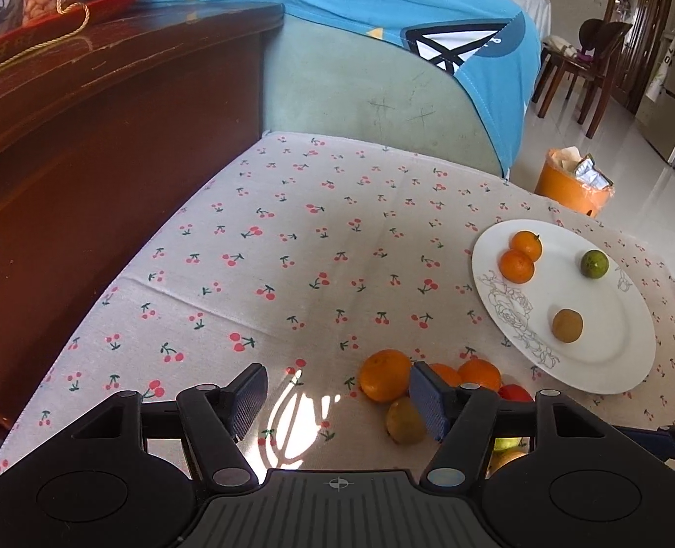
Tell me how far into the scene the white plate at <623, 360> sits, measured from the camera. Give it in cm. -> 23.6
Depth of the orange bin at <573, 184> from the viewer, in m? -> 0.689
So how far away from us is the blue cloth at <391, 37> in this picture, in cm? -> 33.5
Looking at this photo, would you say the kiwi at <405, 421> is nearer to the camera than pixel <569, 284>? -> yes
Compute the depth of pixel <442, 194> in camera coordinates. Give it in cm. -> 38.8
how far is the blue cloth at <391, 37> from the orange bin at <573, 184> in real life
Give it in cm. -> 59.3
